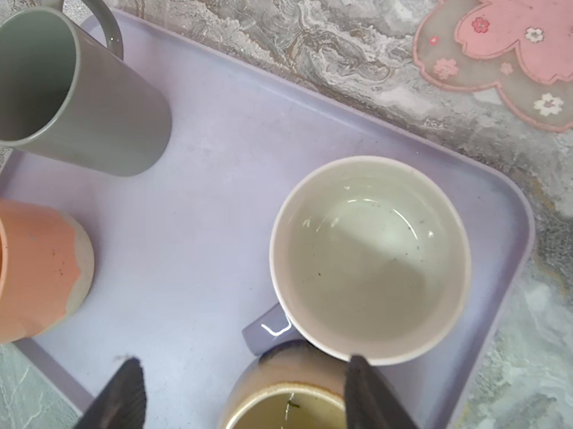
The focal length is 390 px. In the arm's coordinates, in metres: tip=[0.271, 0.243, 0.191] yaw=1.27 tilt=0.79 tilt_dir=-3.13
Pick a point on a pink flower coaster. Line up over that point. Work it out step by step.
Pink flower coaster: pixel (554, 7)
Where the gripper would land: (295, 329)
Gap right in the picture ≈ 0.165 m
Gap up in the picture ≈ 0.177 m
Picture right, in the arm's axes = (cos(yaw), sin(yaw)) = (cos(1.27), sin(1.27)) = (0.296, 0.955)
Picture up, in the arm's axes = (-sin(yaw), cos(yaw)) = (-0.955, 0.296)
Move = gap right * picture right + gap up * picture up = 0.165 * (0.296, 0.955) + 0.177 * (-0.955, 0.296) = (-0.120, 0.210) m
Goal = tip + move = (0.271, 0.243) + (-0.120, 0.210) = (0.151, 0.453) m
Length of the move = sqrt((-0.120)^2 + 0.210^2) = 0.242 m
Already lined up (within 0.02 m)? 0.242 >= 0.02, so no
